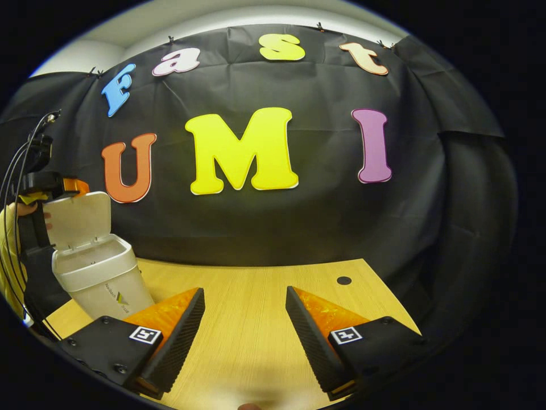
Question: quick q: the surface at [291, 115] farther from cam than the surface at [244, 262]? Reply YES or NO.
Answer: NO

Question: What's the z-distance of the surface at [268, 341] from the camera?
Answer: approximately 32.0 cm

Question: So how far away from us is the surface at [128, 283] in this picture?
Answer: approximately 26.0 cm

